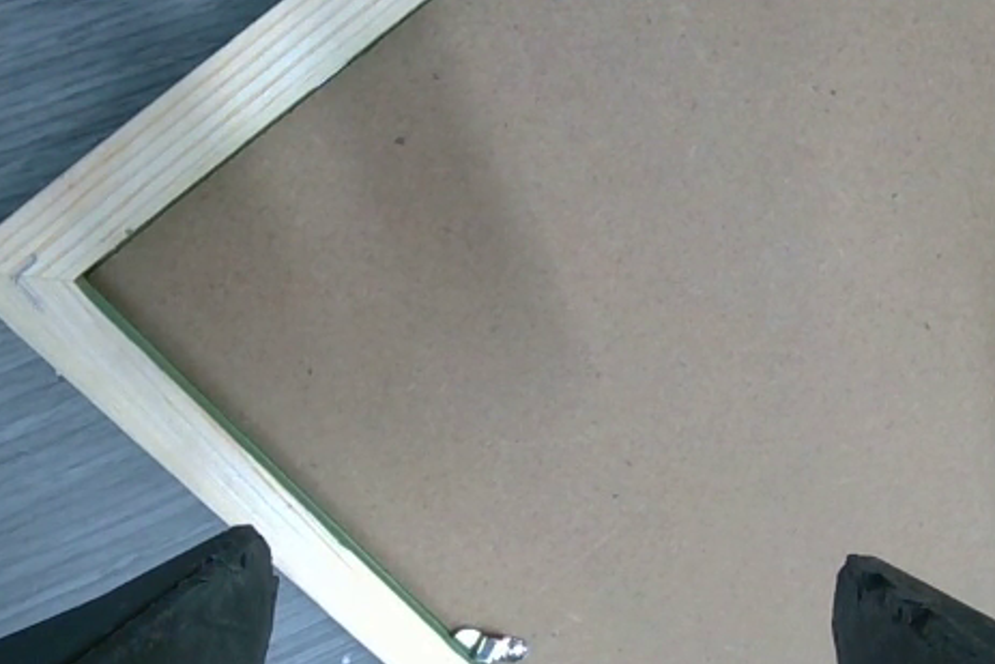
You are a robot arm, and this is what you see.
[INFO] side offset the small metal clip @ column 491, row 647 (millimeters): 20 to the left
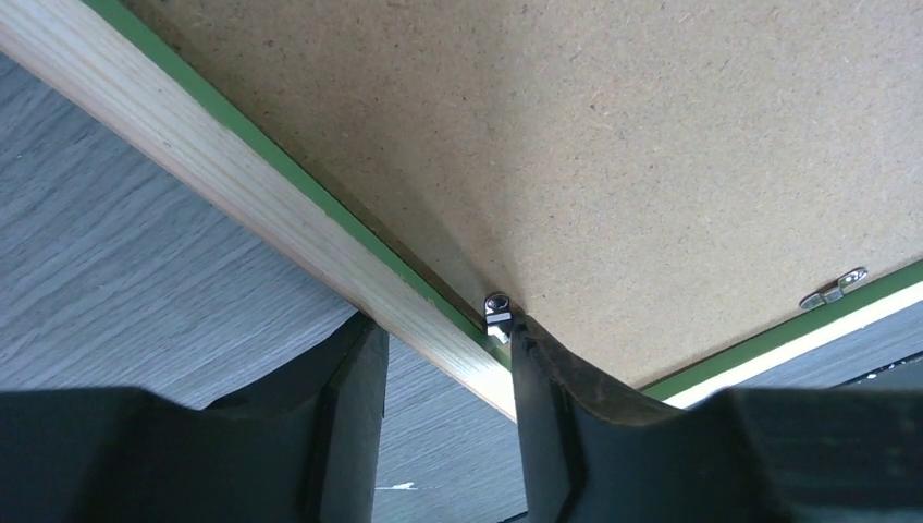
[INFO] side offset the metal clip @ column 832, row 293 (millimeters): 151 to the right
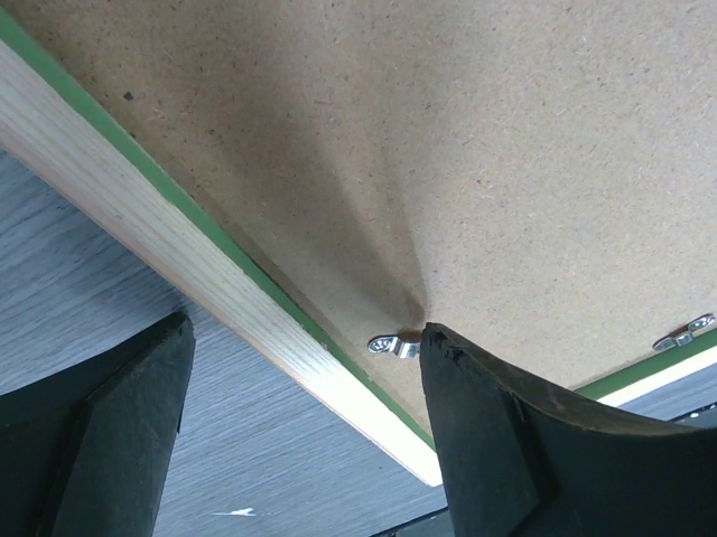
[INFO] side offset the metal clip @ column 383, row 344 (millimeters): 28 to the right
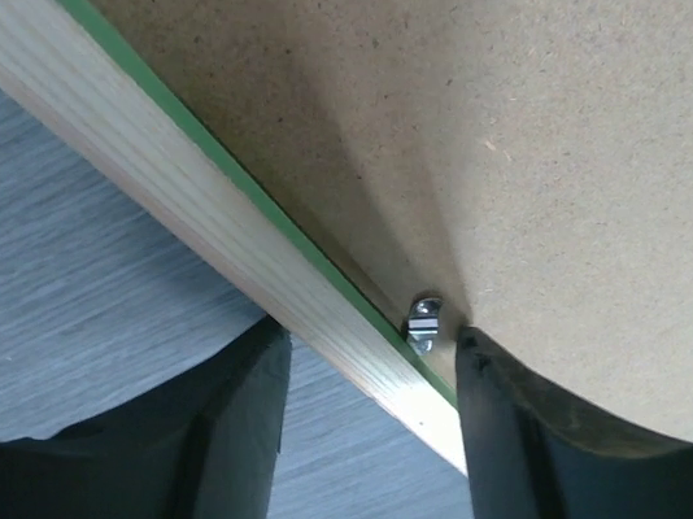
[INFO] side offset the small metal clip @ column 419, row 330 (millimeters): 14 to the right
